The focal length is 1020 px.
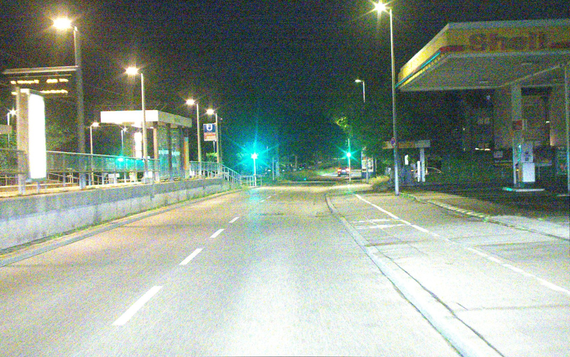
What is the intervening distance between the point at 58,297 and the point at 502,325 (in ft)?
19.1

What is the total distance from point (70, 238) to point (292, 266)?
720cm

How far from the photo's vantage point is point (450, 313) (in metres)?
9.51

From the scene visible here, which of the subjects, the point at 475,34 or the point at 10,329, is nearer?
the point at 10,329

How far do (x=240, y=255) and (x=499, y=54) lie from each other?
54.5 ft

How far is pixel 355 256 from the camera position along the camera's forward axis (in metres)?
17.2

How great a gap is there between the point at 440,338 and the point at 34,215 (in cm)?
1214

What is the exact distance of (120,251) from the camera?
19.3 metres

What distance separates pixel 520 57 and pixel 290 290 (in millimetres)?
21415

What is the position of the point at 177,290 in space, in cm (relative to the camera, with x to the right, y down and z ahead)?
(-132, 143, 1271)

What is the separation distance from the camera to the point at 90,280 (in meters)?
14.1

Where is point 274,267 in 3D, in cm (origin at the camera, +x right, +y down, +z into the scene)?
(-14, 140, 1546)

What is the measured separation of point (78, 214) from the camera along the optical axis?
2367 centimetres

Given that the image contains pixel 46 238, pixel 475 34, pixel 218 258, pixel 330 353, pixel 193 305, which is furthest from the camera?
pixel 475 34

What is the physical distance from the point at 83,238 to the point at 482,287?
12.6 m

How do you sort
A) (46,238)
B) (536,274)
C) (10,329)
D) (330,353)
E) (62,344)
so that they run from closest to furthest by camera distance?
1. (330,353)
2. (62,344)
3. (10,329)
4. (536,274)
5. (46,238)

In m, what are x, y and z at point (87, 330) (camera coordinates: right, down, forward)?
(-1.84, 1.46, 9.59)

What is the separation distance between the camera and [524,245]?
52.9ft

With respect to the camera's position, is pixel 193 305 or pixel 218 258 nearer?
pixel 193 305

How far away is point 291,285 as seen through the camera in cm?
1303

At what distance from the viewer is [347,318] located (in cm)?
1010

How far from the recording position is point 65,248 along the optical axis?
1996 centimetres

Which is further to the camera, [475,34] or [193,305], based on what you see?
[475,34]
